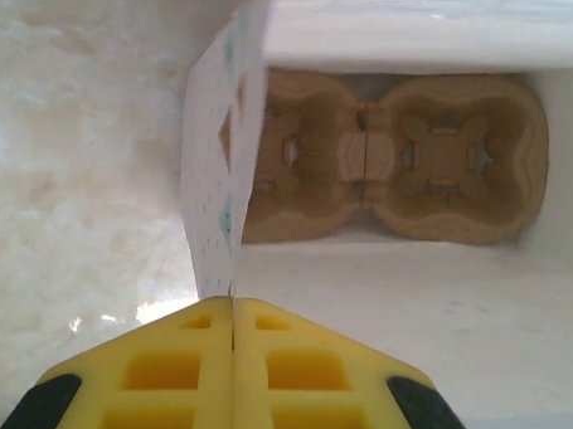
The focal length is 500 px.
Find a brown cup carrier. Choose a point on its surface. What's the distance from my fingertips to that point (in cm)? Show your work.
Where the fingertips would meet: pixel (233, 323), depth ~ 9.4 cm
Brown cup carrier: pixel (446, 157), depth ~ 32.7 cm
Forward = object depth - fingertip depth = 32.7 - 9.4 = 23.3 cm
Right of the fingertips ~ 14.3 cm
Down from the fingertips ~ -2.4 cm
Total distance = sqrt(forward**2 + right**2 + down**2) = sqrt(23.3**2 + 14.3**2 + (-2.4)**2) = 27.4 cm
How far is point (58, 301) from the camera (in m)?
0.341
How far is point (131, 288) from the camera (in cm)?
34.7
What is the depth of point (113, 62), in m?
0.335
